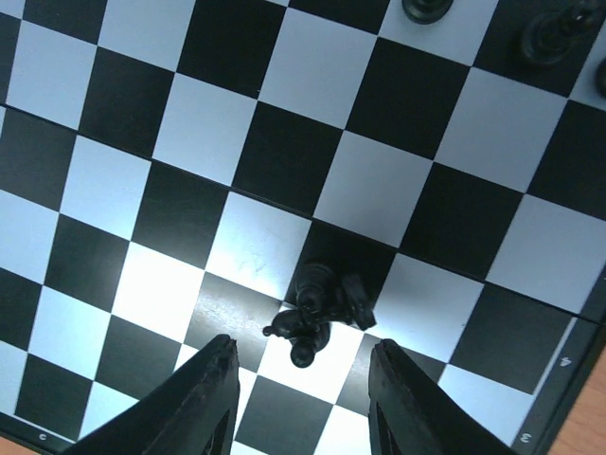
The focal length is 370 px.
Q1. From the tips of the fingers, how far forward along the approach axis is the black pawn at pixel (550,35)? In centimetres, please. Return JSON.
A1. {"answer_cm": 4.8}

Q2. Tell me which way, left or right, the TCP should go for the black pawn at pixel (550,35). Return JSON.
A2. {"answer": "right"}

